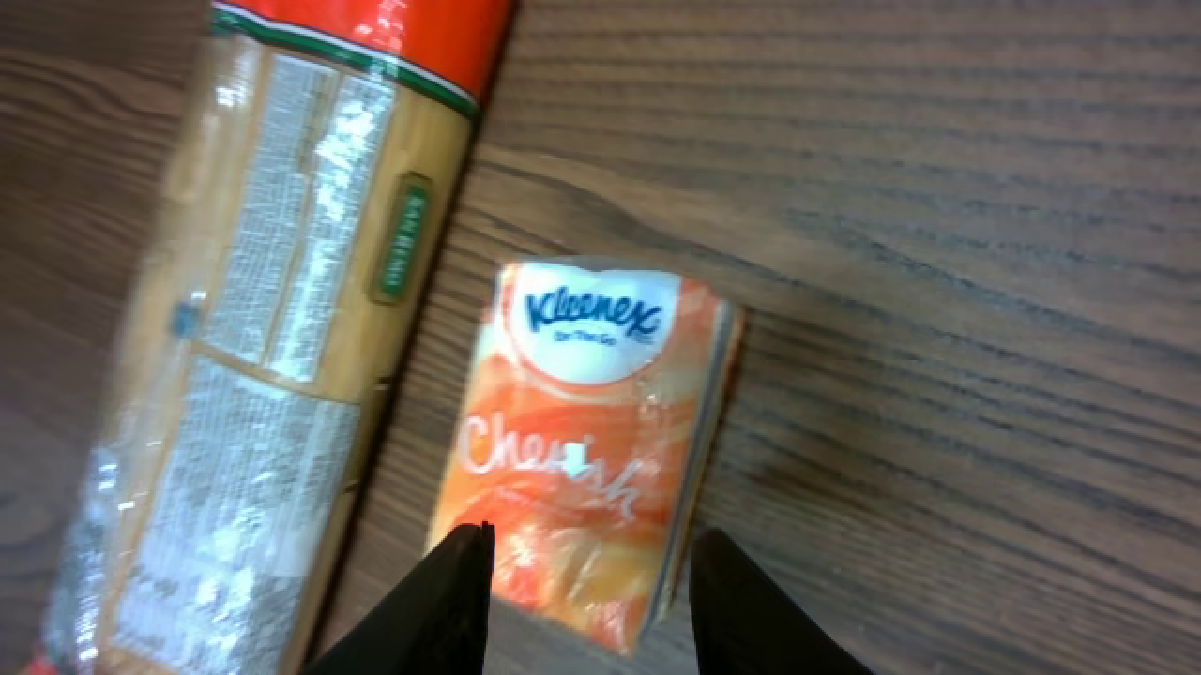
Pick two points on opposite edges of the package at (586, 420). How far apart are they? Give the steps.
Physical size ≈ 7.0 cm
Opposite edges: (536, 612), (626, 269)
Size in the image = √((626 - 536)² + (612 - 269)²) = 355 px
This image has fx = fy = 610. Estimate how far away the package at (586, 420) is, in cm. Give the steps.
Depth = focal length × physical size / size in the image = 610 × 7.0 / 355 = 12.0 cm
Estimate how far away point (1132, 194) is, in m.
0.118
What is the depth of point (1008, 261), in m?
0.124
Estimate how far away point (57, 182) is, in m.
0.231
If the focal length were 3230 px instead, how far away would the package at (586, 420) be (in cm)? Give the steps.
Depth = focal length × physical size / size in the image = 3230 × 7.0 / 355 = 63.7 cm
